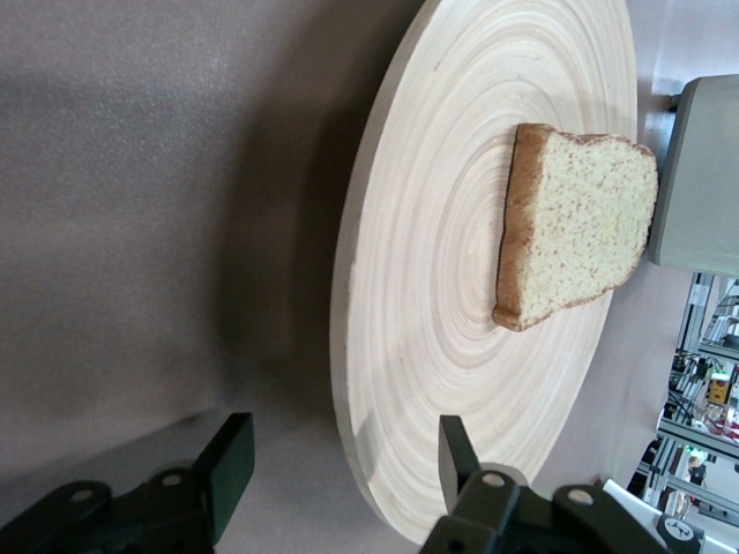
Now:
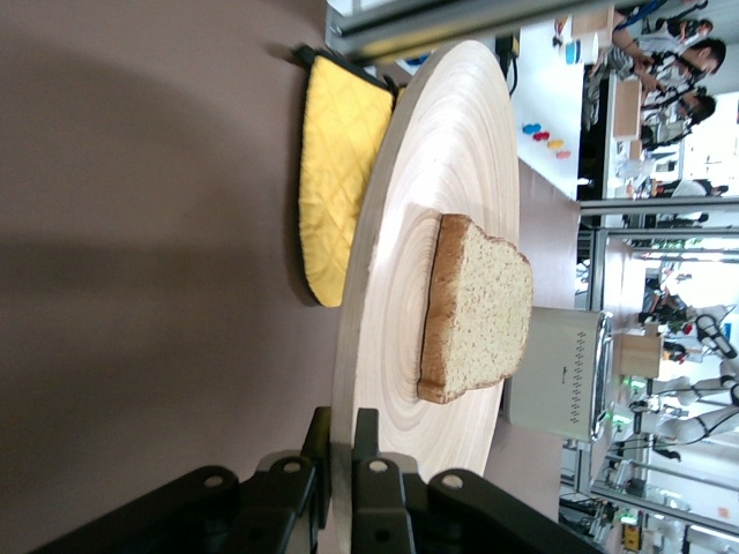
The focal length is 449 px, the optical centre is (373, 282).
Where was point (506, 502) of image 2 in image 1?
on the gripper
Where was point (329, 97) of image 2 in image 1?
out of view
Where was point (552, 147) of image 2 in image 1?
out of view
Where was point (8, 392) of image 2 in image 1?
out of view
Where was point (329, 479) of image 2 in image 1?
on the gripper
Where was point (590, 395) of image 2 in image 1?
out of view
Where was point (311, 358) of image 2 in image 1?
[334, 47]
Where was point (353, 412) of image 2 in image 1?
moved
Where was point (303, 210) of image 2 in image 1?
out of view
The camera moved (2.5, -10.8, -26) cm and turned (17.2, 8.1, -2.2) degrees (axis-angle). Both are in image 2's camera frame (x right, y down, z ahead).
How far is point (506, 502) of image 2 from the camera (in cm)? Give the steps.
In image 1: it moves with the camera, so can't triangulate
Depth ≈ 10.2 cm
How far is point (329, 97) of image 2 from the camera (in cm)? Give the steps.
In image 1: out of view, so can't triangulate
Depth ≈ 40.5 cm
